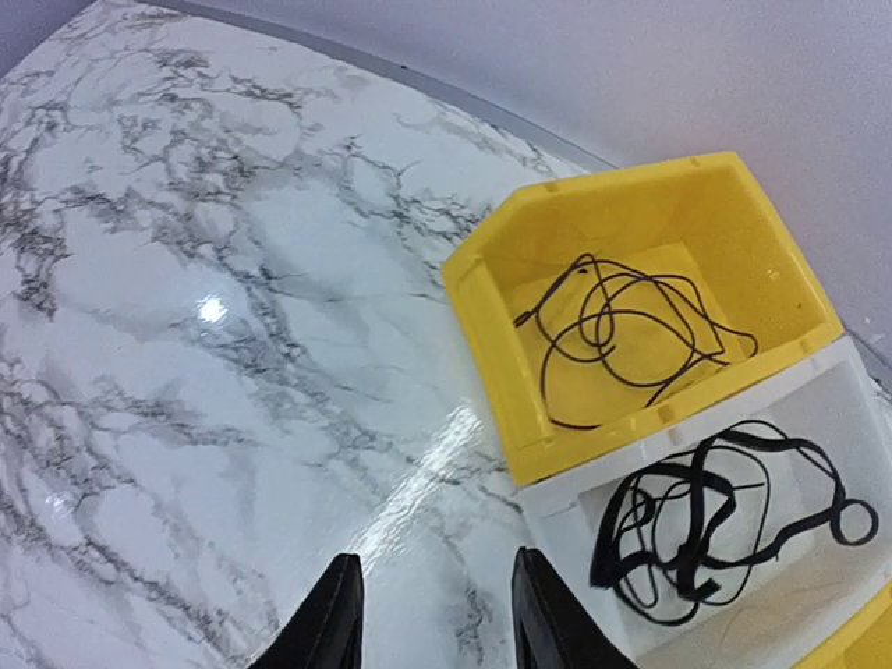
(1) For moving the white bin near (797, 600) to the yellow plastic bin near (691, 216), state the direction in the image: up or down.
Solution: Up.
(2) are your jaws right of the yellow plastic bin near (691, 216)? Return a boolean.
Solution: False
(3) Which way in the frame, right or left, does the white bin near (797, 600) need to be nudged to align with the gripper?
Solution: Left.
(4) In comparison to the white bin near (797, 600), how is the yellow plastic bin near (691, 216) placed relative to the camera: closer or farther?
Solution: Farther.
